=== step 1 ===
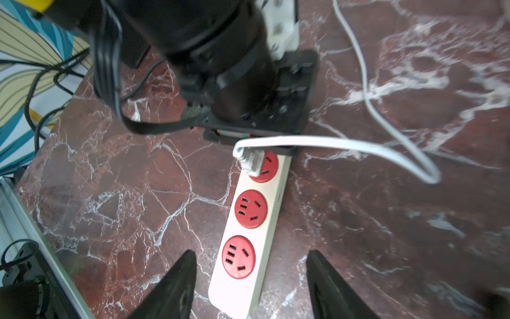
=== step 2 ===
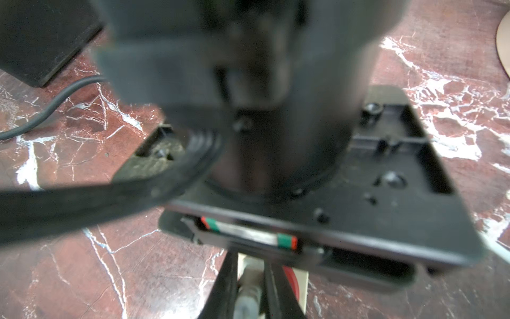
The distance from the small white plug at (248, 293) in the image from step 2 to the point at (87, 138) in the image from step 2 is 23.0 cm.
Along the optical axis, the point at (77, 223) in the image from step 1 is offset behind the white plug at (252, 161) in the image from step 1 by 12.8 cm.
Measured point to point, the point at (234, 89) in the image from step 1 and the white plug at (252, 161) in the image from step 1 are 8.2 cm apart.
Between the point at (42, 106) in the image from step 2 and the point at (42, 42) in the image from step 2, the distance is 6.9 cm.
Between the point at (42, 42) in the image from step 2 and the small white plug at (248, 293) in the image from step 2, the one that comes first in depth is the small white plug at (248, 293) in the image from step 2.
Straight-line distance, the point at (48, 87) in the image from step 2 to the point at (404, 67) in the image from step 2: 42.6 cm.
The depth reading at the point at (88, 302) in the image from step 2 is 14.1 cm.
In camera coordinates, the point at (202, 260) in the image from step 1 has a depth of 22.1 cm.
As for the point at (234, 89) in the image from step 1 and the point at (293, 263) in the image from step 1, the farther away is the point at (293, 263) in the image from step 1.
